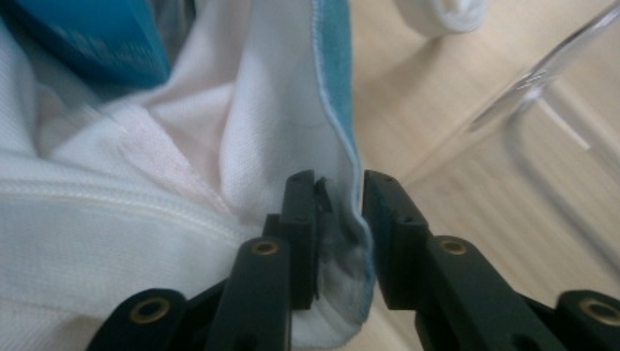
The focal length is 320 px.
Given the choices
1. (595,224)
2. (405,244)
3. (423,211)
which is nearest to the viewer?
(405,244)

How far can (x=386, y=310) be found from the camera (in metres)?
0.134

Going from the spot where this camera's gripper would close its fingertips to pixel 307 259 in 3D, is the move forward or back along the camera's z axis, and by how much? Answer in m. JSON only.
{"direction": "back", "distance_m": 0.037}

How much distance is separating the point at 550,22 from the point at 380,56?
0.141 m

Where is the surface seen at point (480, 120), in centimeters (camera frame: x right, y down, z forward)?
(9.7, -3.1, 17.8)

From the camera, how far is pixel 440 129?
0.170 meters

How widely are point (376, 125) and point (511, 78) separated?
102 millimetres

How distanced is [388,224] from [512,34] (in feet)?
0.656

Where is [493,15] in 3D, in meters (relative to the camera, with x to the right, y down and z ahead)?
(0.121, -0.105, 0.206)

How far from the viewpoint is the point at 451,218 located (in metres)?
0.156

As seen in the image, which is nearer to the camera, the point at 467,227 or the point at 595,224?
the point at 467,227

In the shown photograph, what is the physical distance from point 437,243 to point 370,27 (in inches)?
5.77

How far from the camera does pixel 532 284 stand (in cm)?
15.6

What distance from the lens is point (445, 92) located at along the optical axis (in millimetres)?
178

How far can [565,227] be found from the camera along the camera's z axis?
171 millimetres

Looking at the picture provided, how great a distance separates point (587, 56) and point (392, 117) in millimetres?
166

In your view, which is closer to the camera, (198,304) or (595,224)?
(198,304)

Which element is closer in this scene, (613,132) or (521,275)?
(521,275)

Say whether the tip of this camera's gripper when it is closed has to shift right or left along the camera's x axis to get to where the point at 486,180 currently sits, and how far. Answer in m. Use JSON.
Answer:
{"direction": "right", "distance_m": 0.085}

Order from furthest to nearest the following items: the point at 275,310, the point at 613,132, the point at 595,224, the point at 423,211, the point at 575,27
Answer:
the point at 575,27 > the point at 613,132 > the point at 595,224 > the point at 423,211 > the point at 275,310

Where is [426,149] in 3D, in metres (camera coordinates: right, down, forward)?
(0.061, -0.014, 0.163)

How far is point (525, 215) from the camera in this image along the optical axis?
0.547ft

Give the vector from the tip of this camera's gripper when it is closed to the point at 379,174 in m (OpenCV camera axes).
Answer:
(0.014, -0.009, -0.009)

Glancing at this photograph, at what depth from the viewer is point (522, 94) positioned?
0.631ft

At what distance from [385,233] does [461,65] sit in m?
0.152

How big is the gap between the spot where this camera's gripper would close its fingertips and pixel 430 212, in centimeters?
6.5

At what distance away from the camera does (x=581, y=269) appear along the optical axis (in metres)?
0.166
